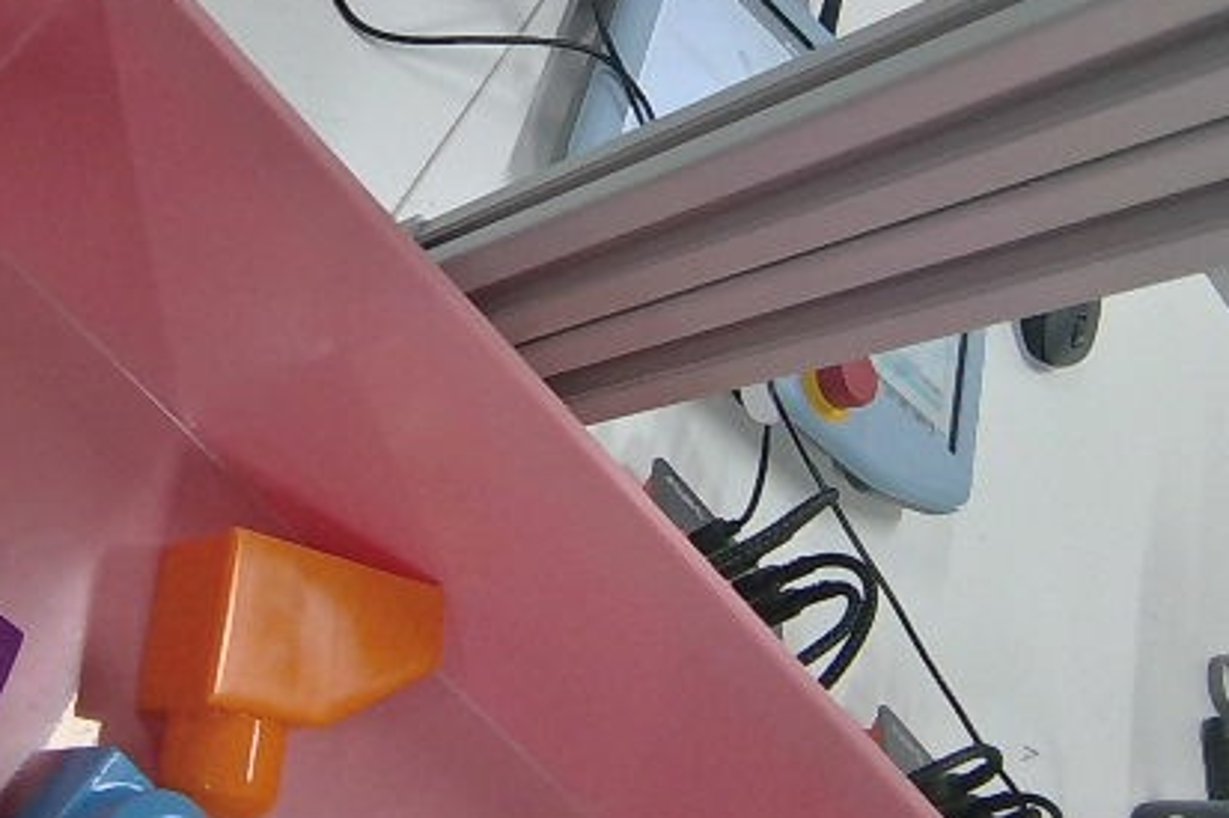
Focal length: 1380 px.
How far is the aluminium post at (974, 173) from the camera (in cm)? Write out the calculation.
Physical size ≈ 6.5 cm
Endpoints: (904, 15), (1036, 311)
Size in the image = √((1036 - 904)² + (311 - 15)²) = 324 px
Distance = focal length × physical size / size in the image = 1380 × 6.5 / 324 = 27.7 cm
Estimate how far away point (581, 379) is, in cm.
35.7
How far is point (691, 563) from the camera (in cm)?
30.2
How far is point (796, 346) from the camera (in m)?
0.31
